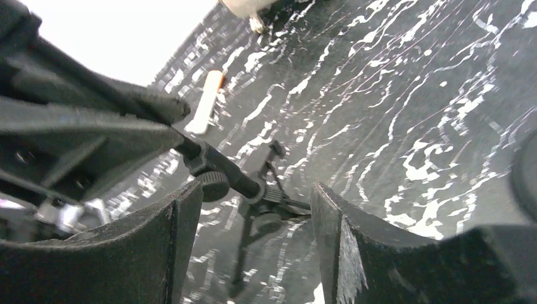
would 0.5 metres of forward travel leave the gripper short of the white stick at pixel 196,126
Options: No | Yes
No

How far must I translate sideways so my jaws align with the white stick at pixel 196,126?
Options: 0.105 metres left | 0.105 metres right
0.105 metres left

